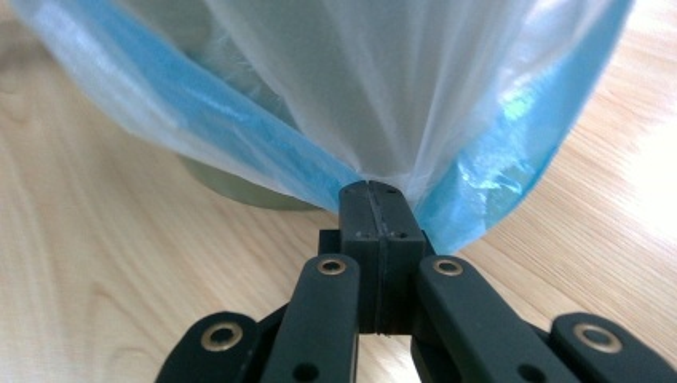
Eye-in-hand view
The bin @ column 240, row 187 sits 158 mm from the camera.
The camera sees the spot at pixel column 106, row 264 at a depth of 143 mm.
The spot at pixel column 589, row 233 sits 147 mm from the camera.
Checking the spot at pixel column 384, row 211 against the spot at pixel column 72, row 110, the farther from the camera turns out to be the spot at pixel column 72, row 110.
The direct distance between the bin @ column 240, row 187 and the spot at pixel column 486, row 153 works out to 103 mm.
